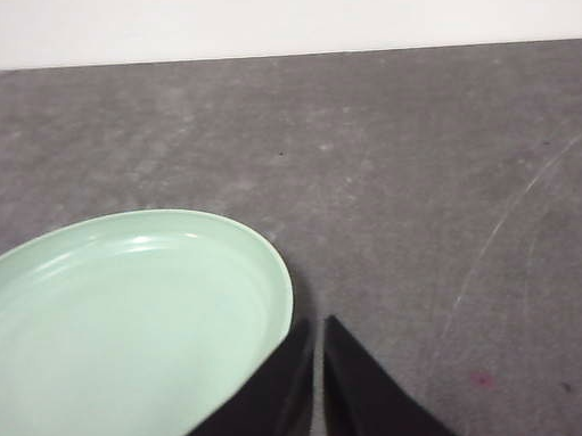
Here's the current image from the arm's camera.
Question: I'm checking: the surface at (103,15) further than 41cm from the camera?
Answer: Yes

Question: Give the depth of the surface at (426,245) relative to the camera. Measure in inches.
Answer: 13.1

